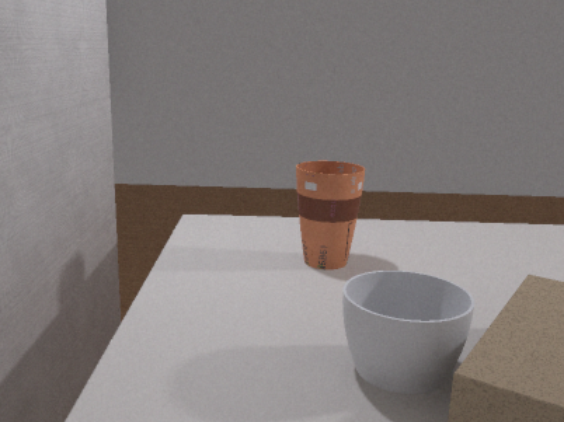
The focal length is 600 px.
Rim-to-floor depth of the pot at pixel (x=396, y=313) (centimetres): 6.4
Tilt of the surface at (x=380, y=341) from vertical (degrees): 7
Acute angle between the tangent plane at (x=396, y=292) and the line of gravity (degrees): 6
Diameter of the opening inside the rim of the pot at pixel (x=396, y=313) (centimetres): 9.6
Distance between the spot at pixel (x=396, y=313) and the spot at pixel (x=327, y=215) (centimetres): 17.9
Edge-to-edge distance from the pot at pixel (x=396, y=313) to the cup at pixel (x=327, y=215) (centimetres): 16.4
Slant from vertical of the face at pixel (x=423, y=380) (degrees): 20
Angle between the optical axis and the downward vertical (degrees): 75
